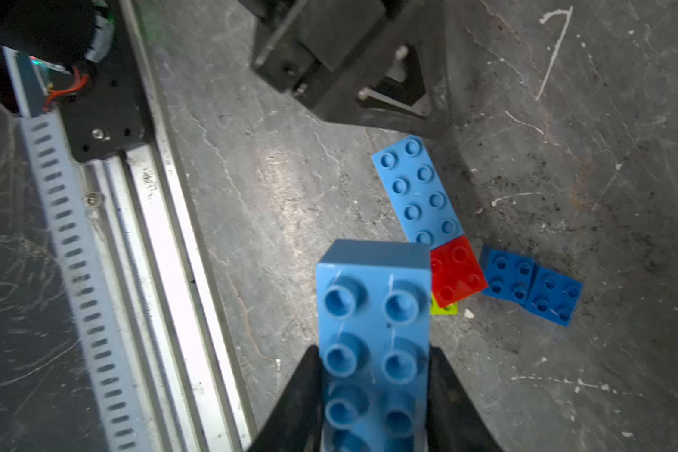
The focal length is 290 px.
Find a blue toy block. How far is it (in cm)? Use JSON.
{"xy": [372, 277], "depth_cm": 8.1}
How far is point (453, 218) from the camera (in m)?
0.172
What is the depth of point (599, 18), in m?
0.219
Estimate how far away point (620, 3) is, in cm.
21.7
